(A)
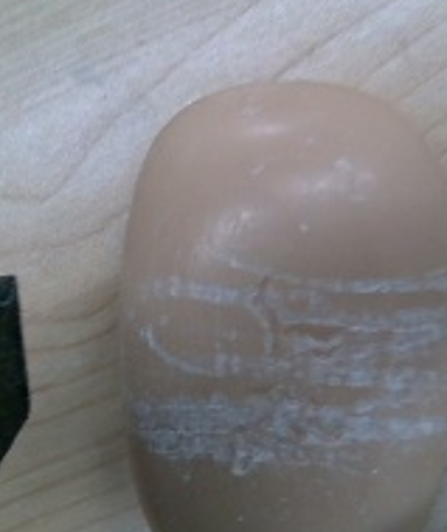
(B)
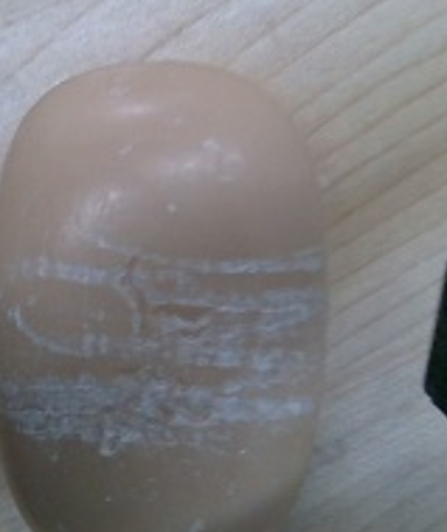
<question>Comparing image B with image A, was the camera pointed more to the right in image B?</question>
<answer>Yes</answer>
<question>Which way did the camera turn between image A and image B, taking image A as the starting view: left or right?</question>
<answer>Right</answer>
